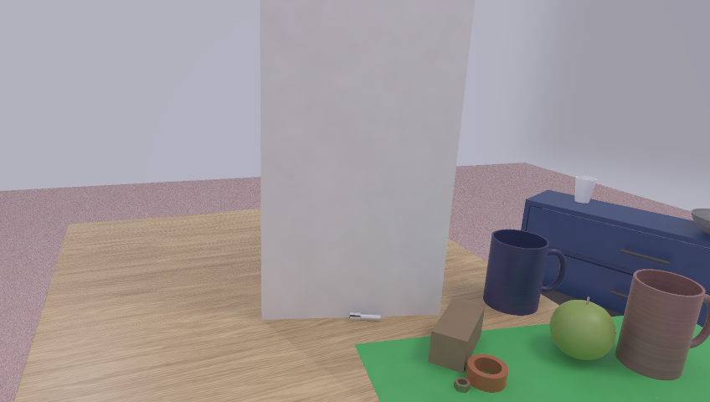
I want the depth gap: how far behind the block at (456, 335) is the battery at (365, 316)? around 10.2 cm
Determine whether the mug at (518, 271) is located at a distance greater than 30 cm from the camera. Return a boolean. true
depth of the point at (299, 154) around 61.7 cm
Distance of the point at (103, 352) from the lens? around 58.8 cm
